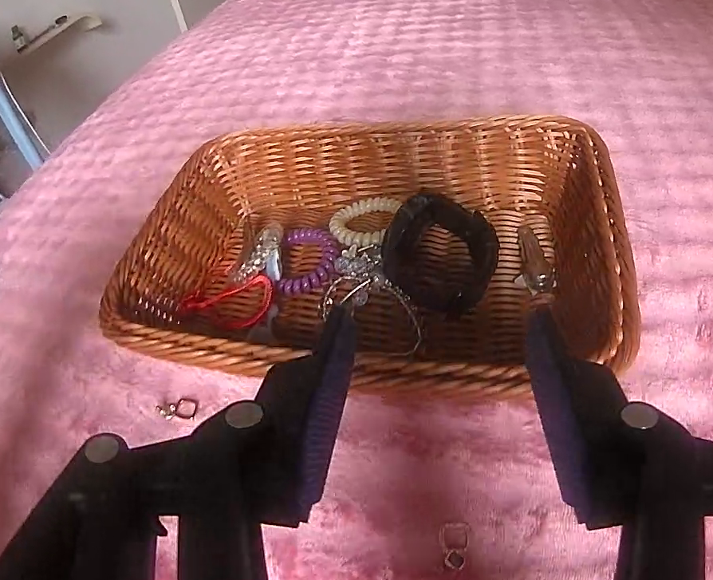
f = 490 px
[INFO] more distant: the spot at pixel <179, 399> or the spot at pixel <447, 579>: The spot at pixel <179, 399>
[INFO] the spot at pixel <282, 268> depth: 317 mm
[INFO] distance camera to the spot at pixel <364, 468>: 237 mm
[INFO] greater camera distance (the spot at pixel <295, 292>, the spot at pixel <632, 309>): The spot at pixel <295, 292>
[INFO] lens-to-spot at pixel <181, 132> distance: 513 mm
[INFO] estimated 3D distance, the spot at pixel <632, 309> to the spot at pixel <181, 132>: 491 mm
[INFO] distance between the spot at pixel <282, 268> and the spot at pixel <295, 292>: 29 mm
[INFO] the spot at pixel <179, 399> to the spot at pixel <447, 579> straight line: 187 mm
